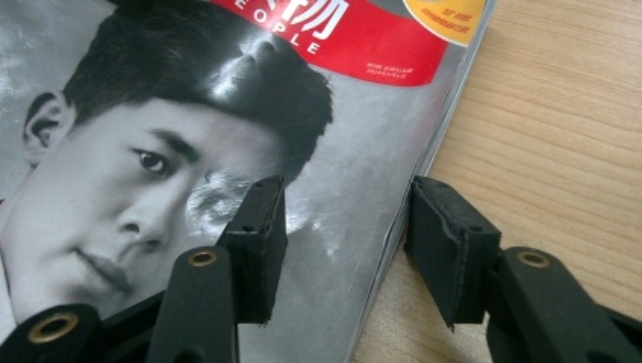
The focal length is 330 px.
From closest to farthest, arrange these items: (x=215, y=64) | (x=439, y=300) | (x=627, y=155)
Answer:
(x=439, y=300) → (x=627, y=155) → (x=215, y=64)

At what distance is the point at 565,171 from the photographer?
11.8 centimetres

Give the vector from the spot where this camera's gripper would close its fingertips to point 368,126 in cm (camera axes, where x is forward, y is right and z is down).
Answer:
(0.2, 0.8, -2.6)

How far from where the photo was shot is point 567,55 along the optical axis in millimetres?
148

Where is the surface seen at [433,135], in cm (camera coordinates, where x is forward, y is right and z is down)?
(11.0, 3.8, -1.5)

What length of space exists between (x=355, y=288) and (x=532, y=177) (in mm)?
79

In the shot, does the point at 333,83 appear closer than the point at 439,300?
No

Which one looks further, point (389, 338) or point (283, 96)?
point (283, 96)

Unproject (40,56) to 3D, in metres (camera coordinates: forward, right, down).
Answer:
(0.147, -0.126, -0.056)

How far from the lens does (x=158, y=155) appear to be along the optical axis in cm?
11.3

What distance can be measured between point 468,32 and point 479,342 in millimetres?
115

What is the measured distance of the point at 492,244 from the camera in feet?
0.216

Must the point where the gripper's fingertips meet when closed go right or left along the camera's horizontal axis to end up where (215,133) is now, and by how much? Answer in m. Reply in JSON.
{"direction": "left", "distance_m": 0.046}

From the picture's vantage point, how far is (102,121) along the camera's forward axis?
0.427 feet

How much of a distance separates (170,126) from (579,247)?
146 mm

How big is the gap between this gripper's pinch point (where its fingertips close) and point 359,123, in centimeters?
2.8

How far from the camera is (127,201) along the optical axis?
101 mm

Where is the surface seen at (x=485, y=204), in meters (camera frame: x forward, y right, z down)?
(0.114, 0.057, 0.008)

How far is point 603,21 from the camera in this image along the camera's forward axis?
158mm

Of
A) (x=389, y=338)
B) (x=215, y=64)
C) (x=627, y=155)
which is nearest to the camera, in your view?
(x=389, y=338)

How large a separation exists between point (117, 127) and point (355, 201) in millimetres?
97

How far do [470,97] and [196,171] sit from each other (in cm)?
11.3

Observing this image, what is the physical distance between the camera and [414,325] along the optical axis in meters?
0.096

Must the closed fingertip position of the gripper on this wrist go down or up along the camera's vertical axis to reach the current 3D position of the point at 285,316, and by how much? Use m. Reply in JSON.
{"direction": "down", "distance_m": 0.028}

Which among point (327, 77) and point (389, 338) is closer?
point (389, 338)

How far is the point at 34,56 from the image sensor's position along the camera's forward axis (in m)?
0.146
